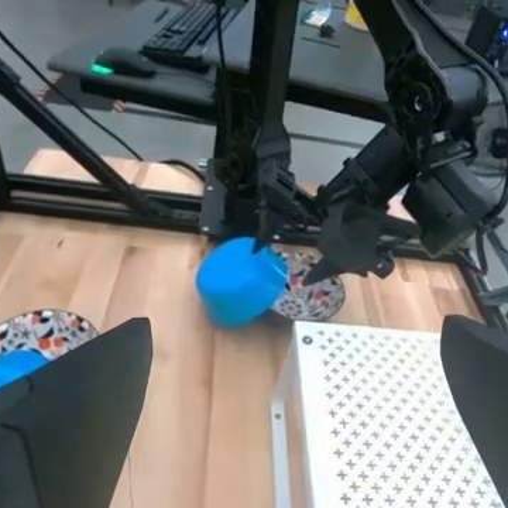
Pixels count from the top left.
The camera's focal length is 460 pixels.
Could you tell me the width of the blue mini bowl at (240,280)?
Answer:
Roughly 11 centimetres.
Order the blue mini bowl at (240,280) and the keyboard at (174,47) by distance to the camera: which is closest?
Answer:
the blue mini bowl
